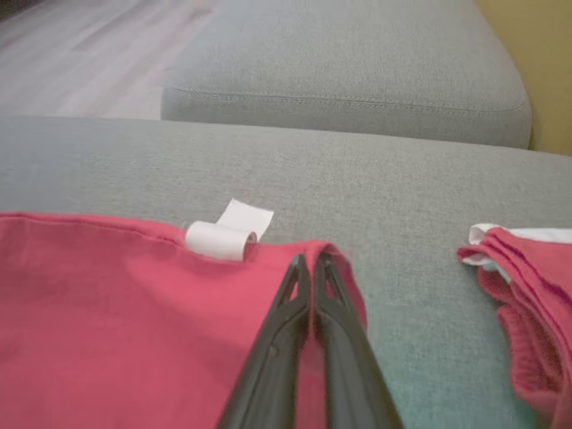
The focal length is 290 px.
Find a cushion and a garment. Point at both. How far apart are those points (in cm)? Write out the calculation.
Cushion: at (394, 67), depth: about 38.6 cm
Garment: at (92, 323), depth: about 14.6 cm
Difference across the image: about 35.1 cm
Depth difference = 38.6 - 14.6 = 24.0 cm
Distance = sqrt(difference across the image^2 + depth difference^2) = sqrt(35.1^2 + 24.0^2) = 42.5 cm
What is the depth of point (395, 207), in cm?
20.8
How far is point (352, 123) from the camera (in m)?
0.387
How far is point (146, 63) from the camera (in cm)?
118.2
